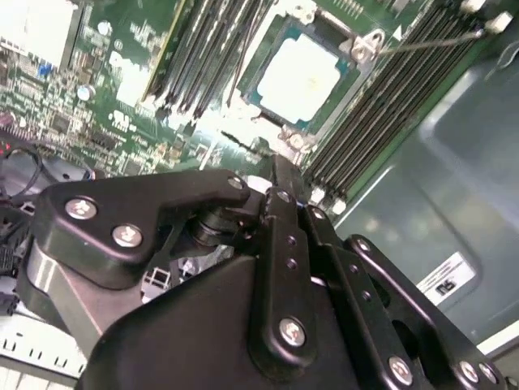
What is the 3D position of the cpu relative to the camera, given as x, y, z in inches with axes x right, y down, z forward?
(1.3, -3.1, 8.1)
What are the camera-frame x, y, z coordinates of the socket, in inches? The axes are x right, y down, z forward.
(2.6, -3.6, 7.9)
